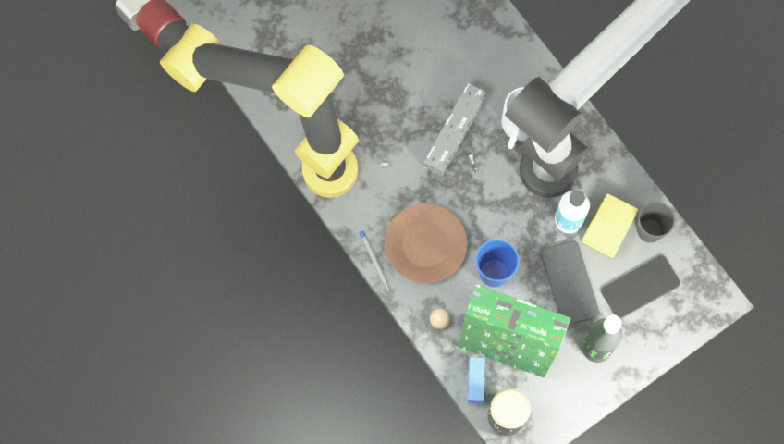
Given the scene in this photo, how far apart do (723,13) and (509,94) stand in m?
1.322

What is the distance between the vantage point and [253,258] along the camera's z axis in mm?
3927

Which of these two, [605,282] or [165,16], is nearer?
[165,16]

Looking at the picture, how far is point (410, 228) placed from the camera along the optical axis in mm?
3022

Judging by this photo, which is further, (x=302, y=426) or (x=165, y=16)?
(x=302, y=426)

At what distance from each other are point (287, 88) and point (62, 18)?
1743 mm

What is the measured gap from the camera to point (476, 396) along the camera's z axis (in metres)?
2.893

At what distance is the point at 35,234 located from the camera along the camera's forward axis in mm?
3948

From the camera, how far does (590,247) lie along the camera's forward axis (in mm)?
3011

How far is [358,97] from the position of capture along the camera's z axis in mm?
3102

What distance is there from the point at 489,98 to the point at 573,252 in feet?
1.202

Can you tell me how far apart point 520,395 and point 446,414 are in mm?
1009

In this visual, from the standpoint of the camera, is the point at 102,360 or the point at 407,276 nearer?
the point at 407,276

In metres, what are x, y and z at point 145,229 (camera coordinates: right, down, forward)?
(-0.644, 0.021, 3.950)

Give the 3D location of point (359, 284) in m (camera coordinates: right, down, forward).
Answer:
(-0.085, 0.161, 3.907)

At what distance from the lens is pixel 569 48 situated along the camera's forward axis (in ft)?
13.385

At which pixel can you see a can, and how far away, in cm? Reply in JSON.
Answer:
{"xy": [508, 412], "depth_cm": 281.6}

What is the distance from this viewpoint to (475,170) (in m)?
3.050
